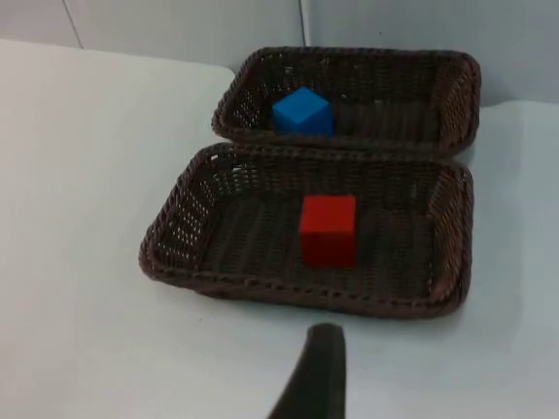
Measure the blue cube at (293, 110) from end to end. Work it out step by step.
True span ≈ 6.5 cm
Opposite edges: (273, 109), (330, 112)
Apparent span = √((330 − 273)² + (112 − 109)²) = 57 px
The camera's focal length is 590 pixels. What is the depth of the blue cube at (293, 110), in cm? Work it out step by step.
Distance from the camera = focal length × true span / apparent span = 590 × 6.5 / 57 = 67.3 cm
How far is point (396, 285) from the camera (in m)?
0.54
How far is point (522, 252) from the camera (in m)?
0.57
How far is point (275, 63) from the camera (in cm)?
76.7
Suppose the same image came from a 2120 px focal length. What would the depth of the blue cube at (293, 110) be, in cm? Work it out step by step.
Distance from the camera = focal length × true span / apparent span = 2120 × 6.5 / 57 = 241.8 cm
